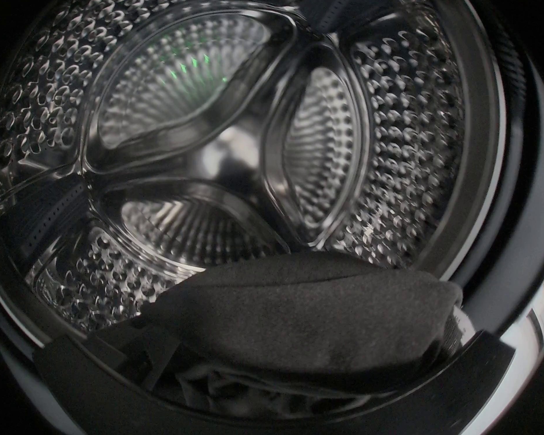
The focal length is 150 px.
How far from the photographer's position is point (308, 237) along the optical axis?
316mm

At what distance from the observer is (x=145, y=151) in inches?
5.90

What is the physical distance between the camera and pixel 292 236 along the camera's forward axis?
0.30 m

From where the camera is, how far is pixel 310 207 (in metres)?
0.29

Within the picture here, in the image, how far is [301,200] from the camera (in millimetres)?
268

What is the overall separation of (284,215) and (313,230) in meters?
0.09

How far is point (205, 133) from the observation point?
13.7 centimetres

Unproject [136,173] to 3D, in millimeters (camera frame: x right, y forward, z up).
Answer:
(-193, 165, 63)

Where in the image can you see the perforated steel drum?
(400, 137)

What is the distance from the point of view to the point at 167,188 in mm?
172

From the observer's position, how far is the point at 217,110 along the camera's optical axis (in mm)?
138

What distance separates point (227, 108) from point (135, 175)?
161 millimetres

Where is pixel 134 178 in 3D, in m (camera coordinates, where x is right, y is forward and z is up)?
(-0.199, 0.168, 0.056)
